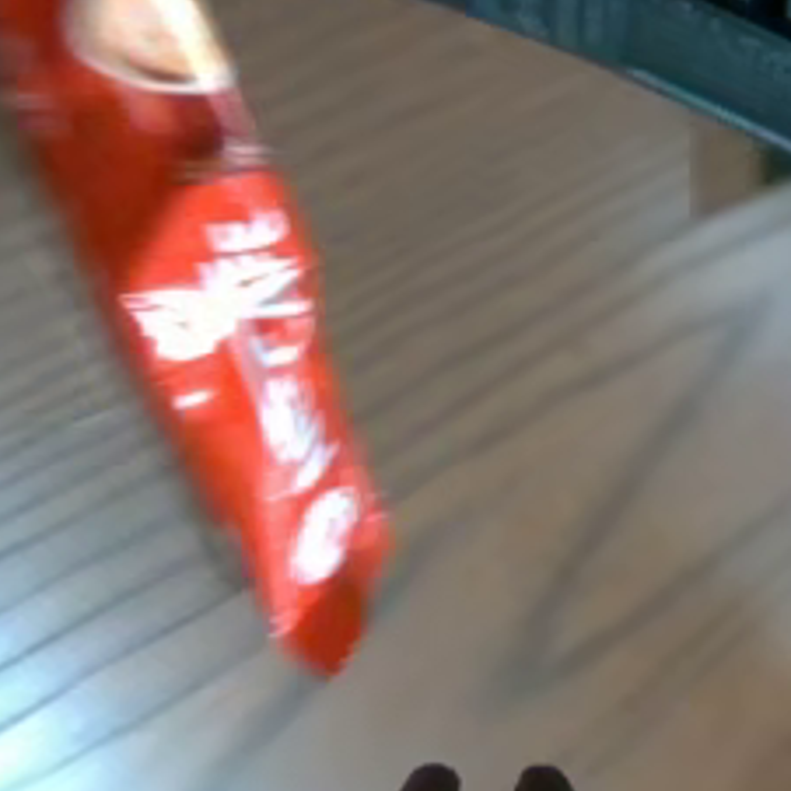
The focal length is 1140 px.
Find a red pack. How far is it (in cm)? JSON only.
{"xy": [110, 57], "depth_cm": 14.2}
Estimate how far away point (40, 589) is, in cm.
16.1
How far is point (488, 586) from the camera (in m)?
0.231
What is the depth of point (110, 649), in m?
0.172
